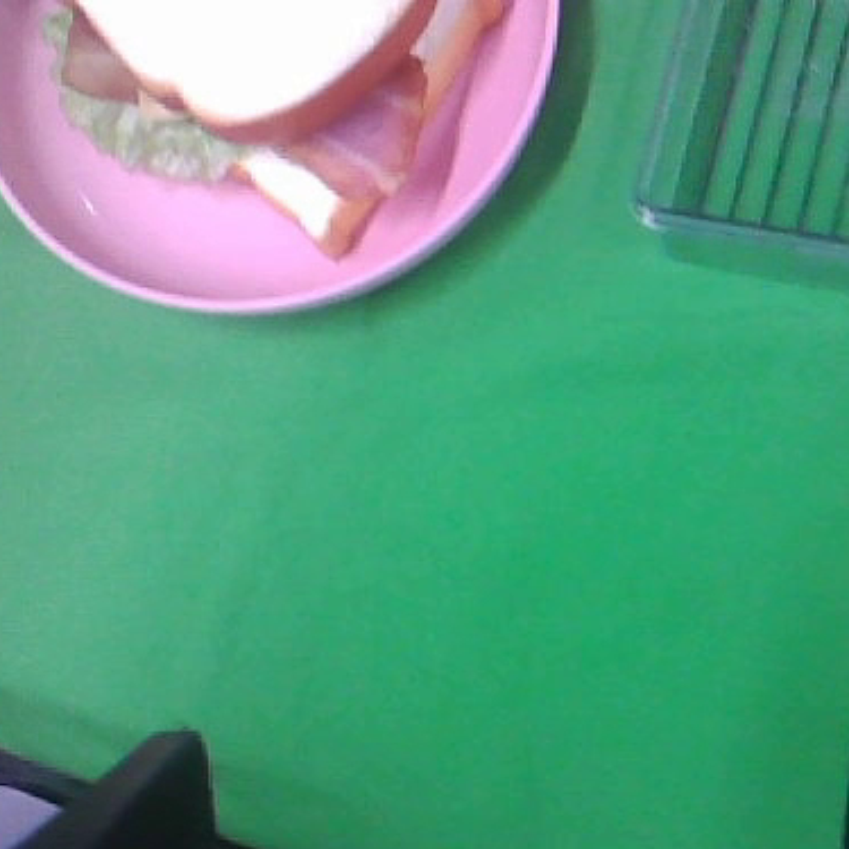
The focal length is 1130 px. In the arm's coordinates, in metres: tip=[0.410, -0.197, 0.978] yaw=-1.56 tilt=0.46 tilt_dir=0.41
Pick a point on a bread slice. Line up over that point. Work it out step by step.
Bread slice: at (266, 69)
Where the gripper would land: (635, 641)
Error right in the picture ≈ -0.110 m
Error up in the picture ≈ 0.175 m
Picture right, in the arm's axes = (cos(yaw), sin(yaw)) = (cos(-1.56), sin(-1.56)) = (0.011, -1.000)
Picture up, in the arm's axes = (-sin(yaw), cos(yaw)) = (1.000, 0.011)
Move = error right · picture right + error up · picture up = -0.110 · (0.011, -1.000) + 0.175 · (1.000, 0.011) = (0.174, 0.112) m
Target = tip + move = (0.410, -0.197) + (0.174, 0.112) = (0.584, -0.085) m
Distance to move = √(0.174² + 0.112²) = 0.207 m
Lined up already (within 0.02 m)? 0.207 ≥ 0.02, so no
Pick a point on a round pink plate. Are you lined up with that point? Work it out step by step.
Round pink plate: at (189, 247)
Where the gripper would land: (635, 641)
Error right in the picture ≈ -0.156 m
Error up in the picture ≈ 0.135 m
Picture right, in the arm's axes = (cos(yaw), sin(yaw)) = (cos(-1.56), sin(-1.56)) = (0.011, -1.000)
Picture up, in the arm's axes = (-sin(yaw), cos(yaw)) = (1.000, 0.011)
Move = error right · picture right + error up · picture up = -0.156 · (0.011, -1.000) + 0.135 · (1.000, 0.011) = (0.133, 0.157) m
Target = tip + move = (0.410, -0.197) + (0.133, 0.157) = (0.543, -0.040) m
Distance to move = √(0.133² + 0.157²) = 0.206 m
Lined up (within 0.02 m)? 0.206 ≥ 0.02, so no
